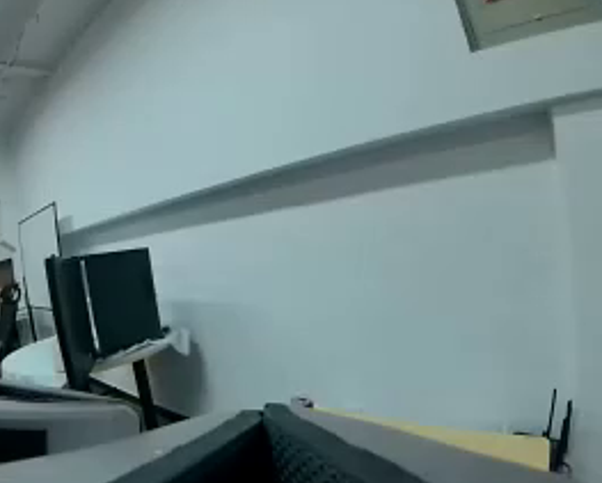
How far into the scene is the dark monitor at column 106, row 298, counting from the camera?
The photo places the dark monitor at column 106, row 298 at a depth of 1.43 meters.
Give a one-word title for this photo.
Office
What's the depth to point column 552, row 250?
Looking through the camera, point column 552, row 250 is about 1.00 meters away.
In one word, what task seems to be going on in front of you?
None
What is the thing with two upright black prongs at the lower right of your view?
It looks like a device with two black antennas, possibly a wireless router.
